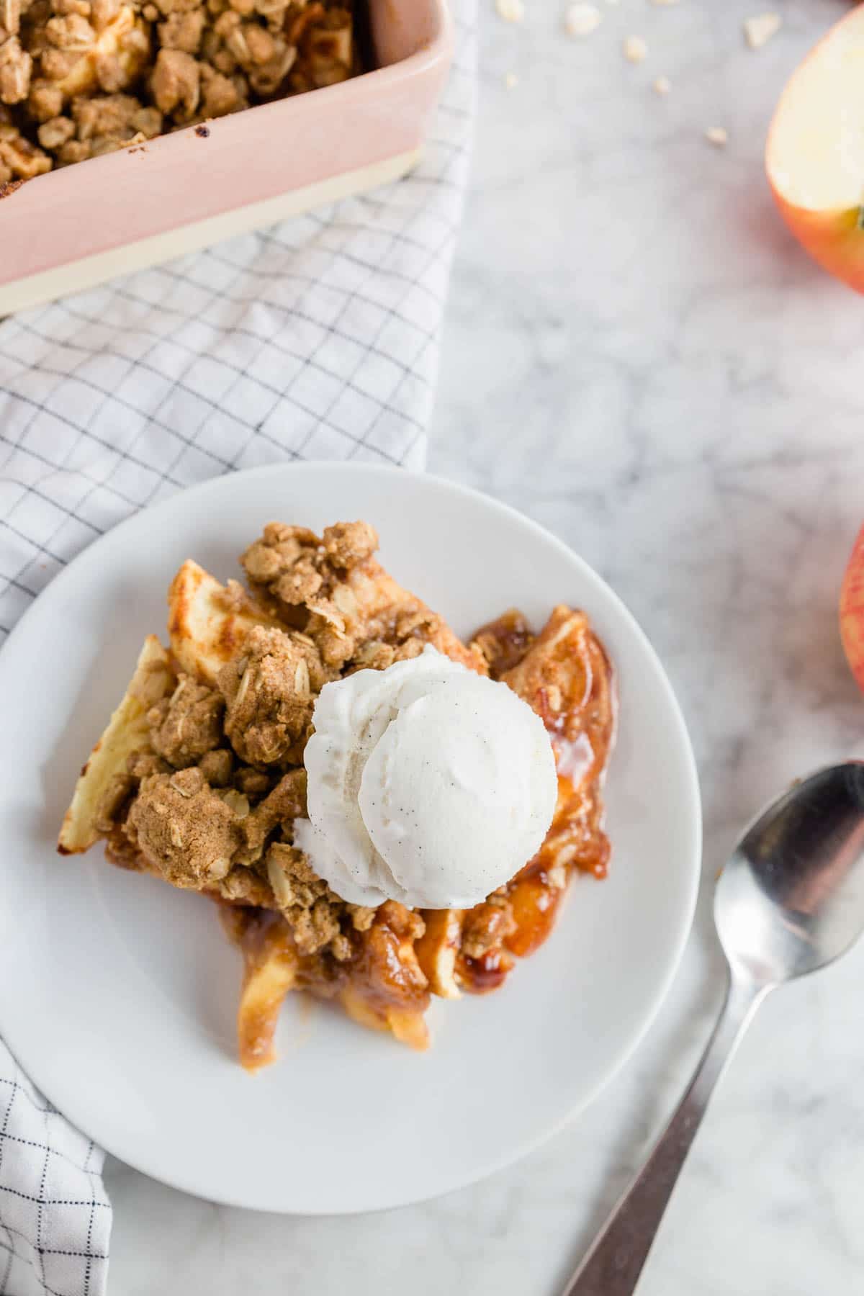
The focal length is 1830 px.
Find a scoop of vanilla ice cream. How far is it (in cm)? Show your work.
Position in the image: (424, 784)
Edges: (302, 849), (541, 722)
Apparent size = √((541 − 302)² + (849 − 722)²) = 271 px
Actual size ≈ 6.5 cm
Depth = focal length × actual size ÷ apparent size = 1830 × 6.5 ÷ 271 = 43.9 cm
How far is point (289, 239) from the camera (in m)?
0.555
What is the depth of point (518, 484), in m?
0.562
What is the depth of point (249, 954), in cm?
50.0
